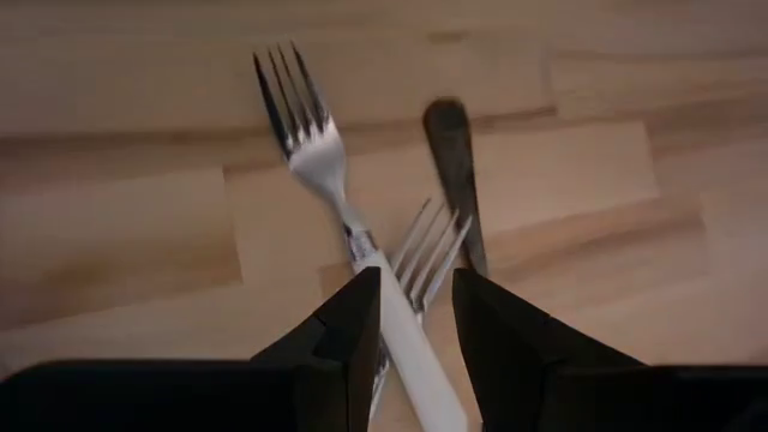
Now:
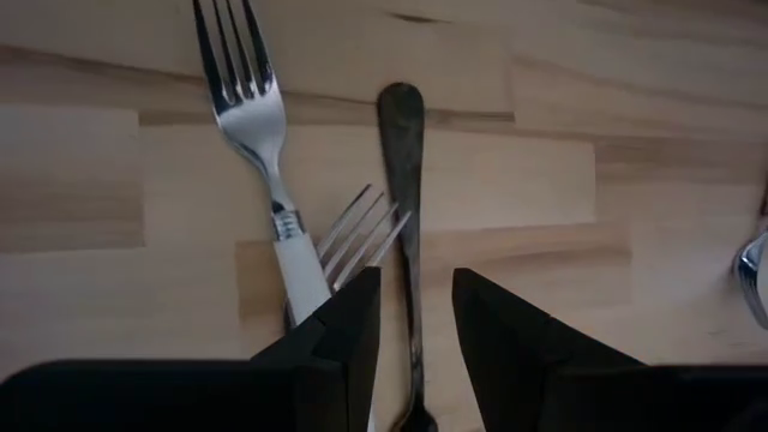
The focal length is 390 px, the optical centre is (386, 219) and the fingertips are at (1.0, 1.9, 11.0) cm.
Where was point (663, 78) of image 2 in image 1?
[707, 40]
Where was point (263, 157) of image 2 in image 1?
[330, 189]
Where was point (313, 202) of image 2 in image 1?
[383, 220]
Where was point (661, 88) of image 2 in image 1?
[707, 50]
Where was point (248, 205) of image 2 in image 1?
[323, 233]
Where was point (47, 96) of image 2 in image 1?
[150, 169]
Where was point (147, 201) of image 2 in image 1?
[238, 242]
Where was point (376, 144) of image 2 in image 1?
[429, 159]
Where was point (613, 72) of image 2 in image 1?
[652, 45]
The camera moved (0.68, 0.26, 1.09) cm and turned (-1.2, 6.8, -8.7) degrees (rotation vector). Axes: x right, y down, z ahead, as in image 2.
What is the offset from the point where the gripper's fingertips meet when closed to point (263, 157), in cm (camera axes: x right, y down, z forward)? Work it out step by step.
Match in image 1: (330, 189)
Lens distortion: small
Corrected for the turn = (330, 189) rotated by (1.2, -6.8, 8.7) degrees = (288, 168)
Parallax in x = 288 - 263 = 25 px
Pixels from centre = 288 - 386 = -98 px
Depth = (focal length * move right - pixels from centre * move ahead) / parallax = (390 * 0.68 - (-98) * 1.09) / 25 = (265.2 - (-106.82)) / 25 = 372.02 / 25 = 14.9 cm
Right of the camera = (x - centre x) * depth / focal length = (263 - 386) * 14.9 / 390 = -4.7 cm
Down from the camera = (y - centre y) * depth / focal length = (157 - 219) * 14.9 / 390 = -2.4 cm
From the fingertips = (right, down, depth) - fingertips = (-4.7, -2.4, 14.9) - (1.0, 1.9, 11.0) = (-5.7, -4.3, 3.9) cm
Is that point where the fingertips would close? no
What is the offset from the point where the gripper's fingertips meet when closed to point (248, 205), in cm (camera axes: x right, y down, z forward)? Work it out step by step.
Match in image 1: (323, 233)
Lens distortion: small
Corrected for the turn = (323, 233) rotated by (1.2, -6.8, 8.7) degrees = (274, 212)
Parallax in x = 274 - 248 = 26 px
Pixels from centre = 274 - 386 = -112 px
Depth = (focal length * move right - pixels from centre * move ahead) / parallax = (390 * 0.68 - (-112) * 1.09) / 26 = (265.2 - (-122.08)) / 26 = 387.28 / 26 = 14.9 cm
Right of the camera = (x - centre x) * depth / focal length = (248 - 386) * 14.9 / 390 = -5.3 cm
Down from the camera = (y - centre y) * depth / focal length = (205 - 219) * 14.9 / 390 = -0.5 cm
From the fingertips = (right, down, depth) - fingertips = (-5.3, -0.5, 14.9) - (1.0, 1.9, 11.0) = (-6.3, -2.4, 3.9) cm
Is that point where the fingertips would close? no
